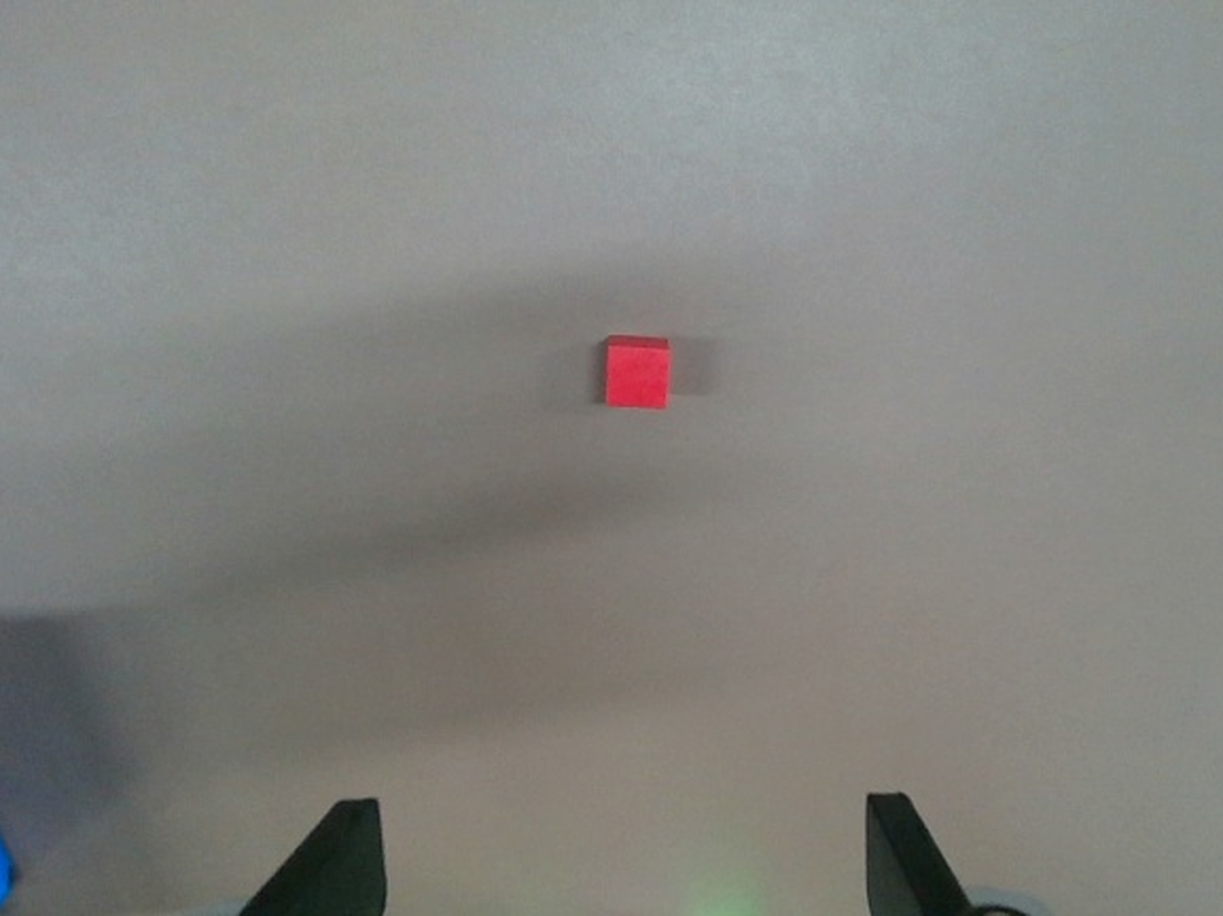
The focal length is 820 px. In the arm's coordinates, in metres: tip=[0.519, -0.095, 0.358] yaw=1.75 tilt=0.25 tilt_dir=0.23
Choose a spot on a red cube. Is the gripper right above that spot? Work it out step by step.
Red cube: at (636, 372)
Going straight down, the gripper lands at: (647, 410)
Offset right in the picture ≈ -0.005 m
Offset up in the picture ≈ 0.022 m
Picture right, in the arm's axes = (cos(yaw), sin(yaw)) = (cos(1.75), sin(1.75)) = (-0.178, 0.984)
Picture up, in the arm's axes = (-sin(yaw), cos(yaw)) = (-0.984, -0.178)
Move = offset right · picture right + offset up · picture up = -0.005 · (-0.178, 0.984) + 0.022 · (-0.984, -0.178) = (-0.021, -0.009) m
Goal = tip + move = (0.519, -0.095) + (-0.021, -0.009) = (0.498, -0.104) m
Length of the move = √((-0.021)² + (-0.009)²) = 0.023 m
Lined up (within 0.02 m)? 0.023 ≥ 0.02, so no
